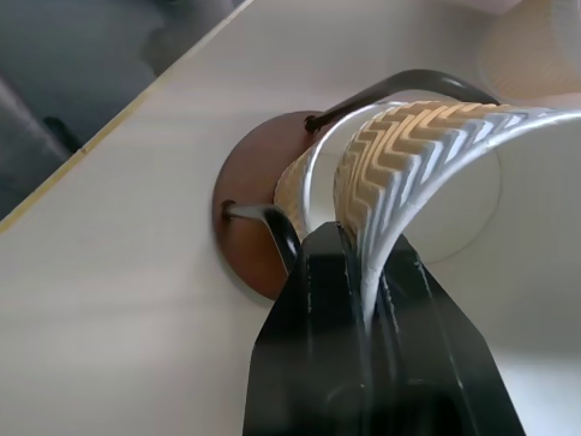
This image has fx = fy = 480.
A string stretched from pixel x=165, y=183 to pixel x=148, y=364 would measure 0.090 m.
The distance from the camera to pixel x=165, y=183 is 0.241 m.
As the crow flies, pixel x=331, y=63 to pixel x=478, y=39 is 0.104 m.
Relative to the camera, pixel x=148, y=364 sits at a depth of 0.239 m.
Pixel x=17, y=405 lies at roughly 0.223 m from the camera.
